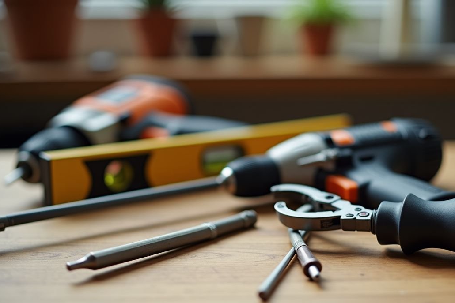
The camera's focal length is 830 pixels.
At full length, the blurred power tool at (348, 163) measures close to 188 mm.
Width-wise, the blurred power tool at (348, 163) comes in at 63 mm.
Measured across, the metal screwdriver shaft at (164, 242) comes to 10 mm.
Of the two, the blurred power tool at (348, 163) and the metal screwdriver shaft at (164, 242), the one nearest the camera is the metal screwdriver shaft.
